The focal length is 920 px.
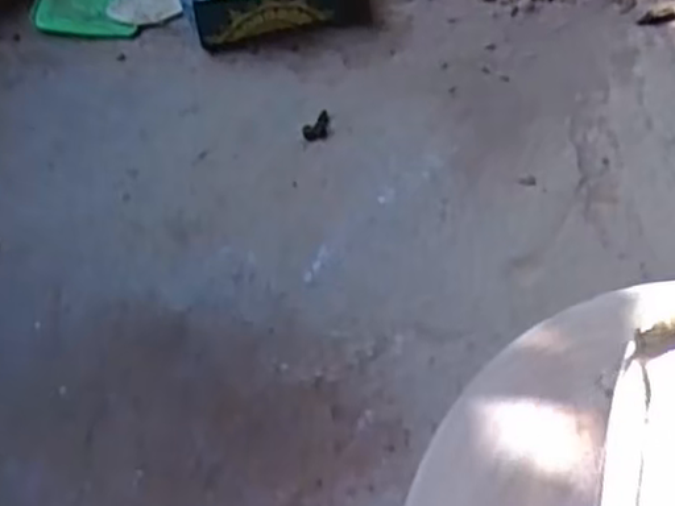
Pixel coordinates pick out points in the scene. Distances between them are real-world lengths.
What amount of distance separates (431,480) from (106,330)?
0.46 meters

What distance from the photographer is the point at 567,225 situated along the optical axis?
3.125 ft

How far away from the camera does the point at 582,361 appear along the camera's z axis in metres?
0.55

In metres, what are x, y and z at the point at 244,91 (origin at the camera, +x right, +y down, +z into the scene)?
(-0.108, -0.188, 1.062)

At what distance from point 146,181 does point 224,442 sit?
31.4 cm

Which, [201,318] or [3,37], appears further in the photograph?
[3,37]

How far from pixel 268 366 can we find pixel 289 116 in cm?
31.4

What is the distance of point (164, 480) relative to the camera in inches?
31.57

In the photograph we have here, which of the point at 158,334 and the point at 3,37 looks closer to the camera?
the point at 158,334

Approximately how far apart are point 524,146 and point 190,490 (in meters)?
0.51

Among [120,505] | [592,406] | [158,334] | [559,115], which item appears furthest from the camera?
[559,115]

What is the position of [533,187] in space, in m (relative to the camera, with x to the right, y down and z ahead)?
(0.211, -0.070, 0.982)

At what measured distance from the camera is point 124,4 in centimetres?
112.3

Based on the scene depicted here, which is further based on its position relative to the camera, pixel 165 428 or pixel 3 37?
pixel 3 37

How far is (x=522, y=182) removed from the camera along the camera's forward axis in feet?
3.23

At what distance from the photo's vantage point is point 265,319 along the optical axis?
0.89 metres

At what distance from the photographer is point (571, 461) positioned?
516 millimetres

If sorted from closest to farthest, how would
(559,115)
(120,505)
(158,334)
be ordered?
1. (120,505)
2. (158,334)
3. (559,115)

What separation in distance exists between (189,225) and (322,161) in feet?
0.54

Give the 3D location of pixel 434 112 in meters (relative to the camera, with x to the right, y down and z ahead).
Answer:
(0.111, -0.161, 1.042)

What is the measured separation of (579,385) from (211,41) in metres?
0.69

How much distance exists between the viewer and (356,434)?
822mm

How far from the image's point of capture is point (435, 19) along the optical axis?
3.684 ft
